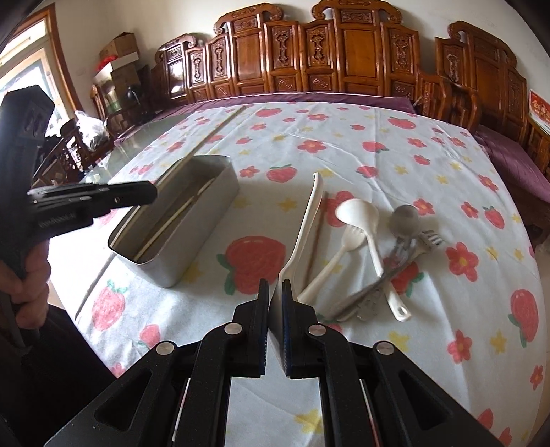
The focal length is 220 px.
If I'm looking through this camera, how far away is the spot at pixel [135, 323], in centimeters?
about 20.7 centimeters
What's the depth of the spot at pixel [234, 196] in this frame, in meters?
about 0.332 meters
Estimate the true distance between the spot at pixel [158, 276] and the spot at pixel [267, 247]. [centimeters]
about 13.4 centimeters
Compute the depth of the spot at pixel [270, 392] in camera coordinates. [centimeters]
about 14.8 centimeters
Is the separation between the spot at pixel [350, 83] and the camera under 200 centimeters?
yes
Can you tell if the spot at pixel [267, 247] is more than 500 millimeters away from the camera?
no
